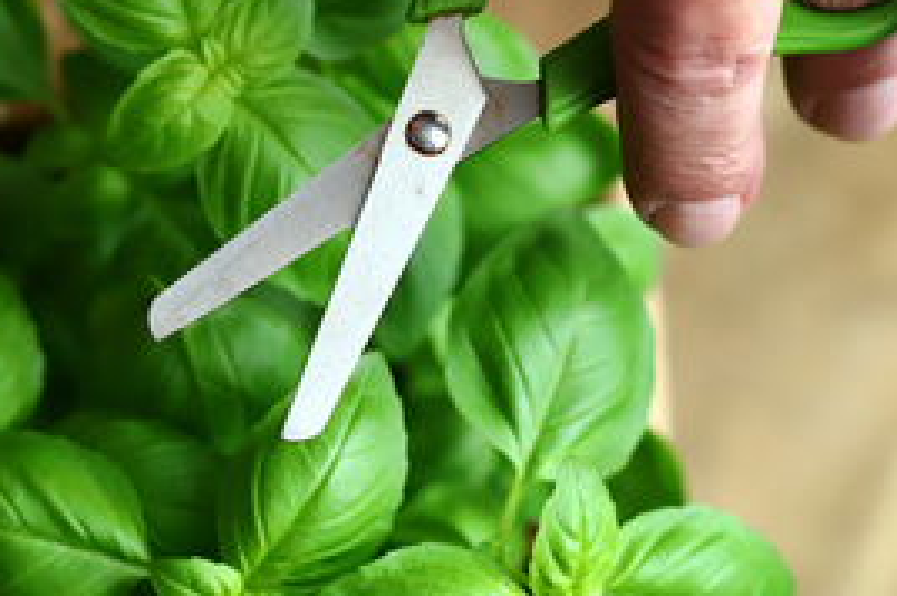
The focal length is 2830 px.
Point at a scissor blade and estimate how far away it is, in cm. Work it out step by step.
Position in the image: (393, 215)
Endpoints: (299, 440), (460, 21)
Span in the image = sqrt((460 - 299)^2 + (440 - 21)^2) = 449 px
Real span ≈ 7.3 cm
Depth = focal length * real span / span in the image = 2830 * 7.3 / 449 = 46.0 cm
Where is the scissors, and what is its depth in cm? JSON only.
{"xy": [446, 71], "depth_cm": 46.0}
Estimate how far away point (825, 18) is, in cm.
45.5
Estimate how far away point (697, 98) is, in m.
0.432
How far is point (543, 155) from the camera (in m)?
0.512
